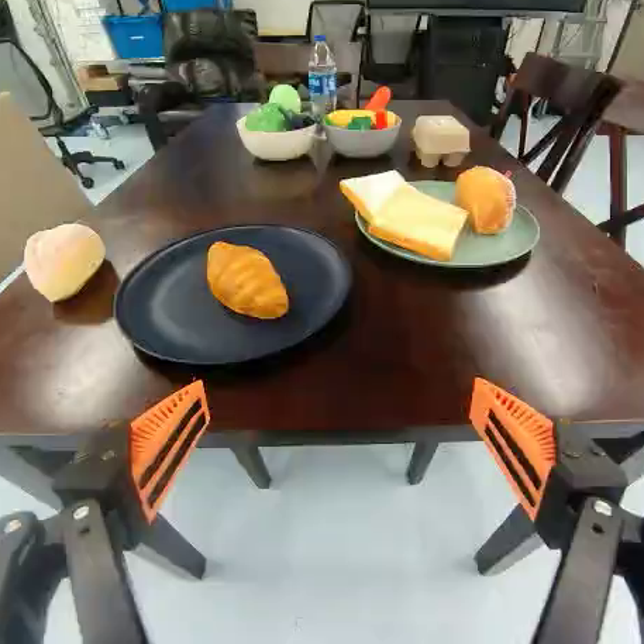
The width across the orange bun @ <486, 200> works out to 90 millimeters.
Of the pair the dark plate @ <155, 309> and the green plate @ <495, 251>, the one farther out is the green plate.
As the crow flies, the orange bun @ <486, 200> to the green plate @ <495, 251> is 73 millimeters.
As far as I can tell, the orange bun @ <486, 200> is 454 millimeters from the camera.
